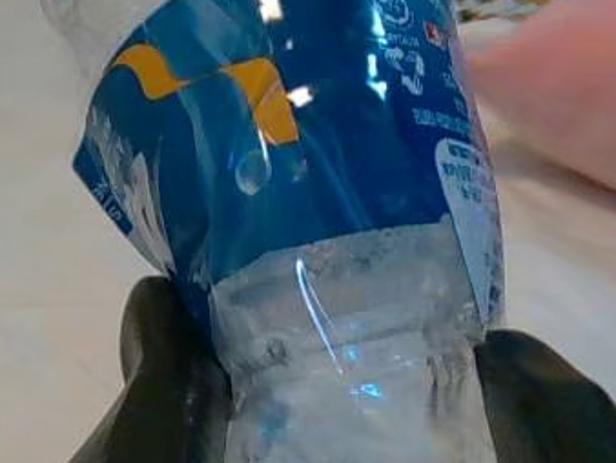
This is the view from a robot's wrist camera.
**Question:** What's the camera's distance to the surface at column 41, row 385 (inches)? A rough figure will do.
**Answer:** Around 13 in.

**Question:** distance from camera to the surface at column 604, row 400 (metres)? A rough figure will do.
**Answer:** Around 0.08 m.

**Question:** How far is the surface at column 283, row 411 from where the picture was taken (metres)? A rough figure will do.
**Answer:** Around 0.10 m.

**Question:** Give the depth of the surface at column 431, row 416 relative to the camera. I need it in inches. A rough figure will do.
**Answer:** Around 4 in.

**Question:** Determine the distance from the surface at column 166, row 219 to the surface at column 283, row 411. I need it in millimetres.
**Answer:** Around 29 mm.

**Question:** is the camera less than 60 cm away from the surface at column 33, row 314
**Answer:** Yes.

